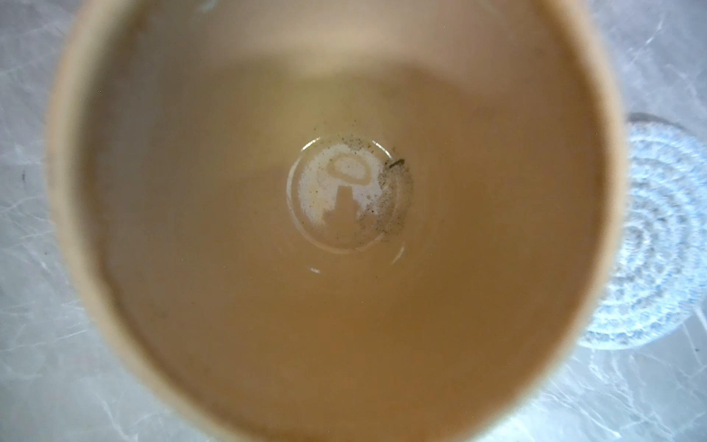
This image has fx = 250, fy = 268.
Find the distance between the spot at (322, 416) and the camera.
6.2 centimeters
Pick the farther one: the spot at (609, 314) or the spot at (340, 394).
the spot at (609, 314)
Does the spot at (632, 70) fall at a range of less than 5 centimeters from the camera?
no
